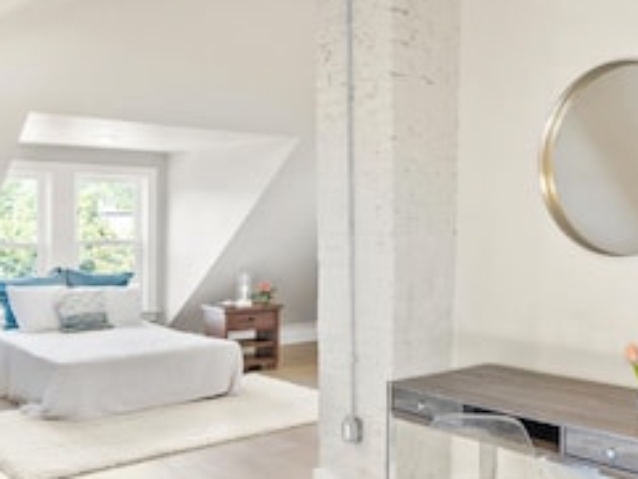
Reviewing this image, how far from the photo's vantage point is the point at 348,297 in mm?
3669

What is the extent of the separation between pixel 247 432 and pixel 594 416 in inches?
129

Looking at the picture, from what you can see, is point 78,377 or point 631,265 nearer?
point 631,265

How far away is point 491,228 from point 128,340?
4.00 meters

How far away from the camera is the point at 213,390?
21.0 ft

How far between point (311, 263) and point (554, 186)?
5.52 m

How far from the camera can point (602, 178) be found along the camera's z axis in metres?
2.98

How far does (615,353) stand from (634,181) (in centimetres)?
69

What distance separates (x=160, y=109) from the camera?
586 centimetres

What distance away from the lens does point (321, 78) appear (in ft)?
12.6

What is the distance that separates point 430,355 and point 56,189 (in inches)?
206

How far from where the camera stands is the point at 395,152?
3.40 metres

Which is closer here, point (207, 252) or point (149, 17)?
point (149, 17)

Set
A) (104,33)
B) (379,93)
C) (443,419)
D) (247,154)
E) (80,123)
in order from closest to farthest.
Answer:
1. (443,419)
2. (379,93)
3. (104,33)
4. (80,123)
5. (247,154)

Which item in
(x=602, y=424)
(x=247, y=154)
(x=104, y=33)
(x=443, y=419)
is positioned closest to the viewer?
(x=602, y=424)

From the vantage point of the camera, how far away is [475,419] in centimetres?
264

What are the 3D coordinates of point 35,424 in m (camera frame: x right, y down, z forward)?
(-1.91, 1.29, 5.69)

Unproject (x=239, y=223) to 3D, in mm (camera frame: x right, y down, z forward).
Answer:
(-702, -146, 7528)

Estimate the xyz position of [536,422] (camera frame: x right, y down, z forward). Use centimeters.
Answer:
(75, 63, 253)

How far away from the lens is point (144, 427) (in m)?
5.51

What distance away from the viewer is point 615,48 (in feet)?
9.52

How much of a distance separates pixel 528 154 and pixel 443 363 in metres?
1.06

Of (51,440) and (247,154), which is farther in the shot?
(247,154)
